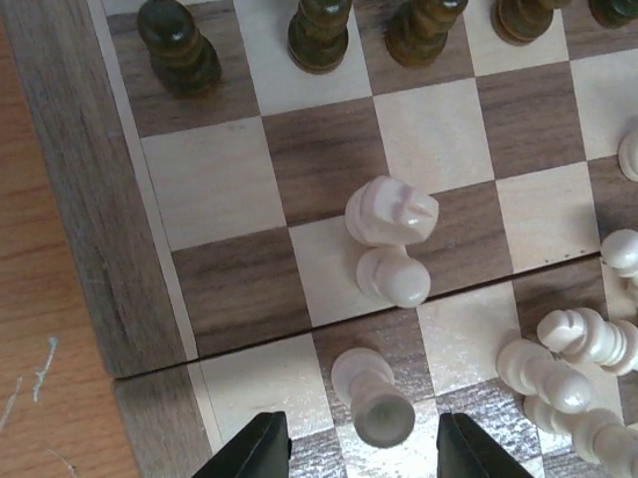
pixel of the cream knight	[390, 211]
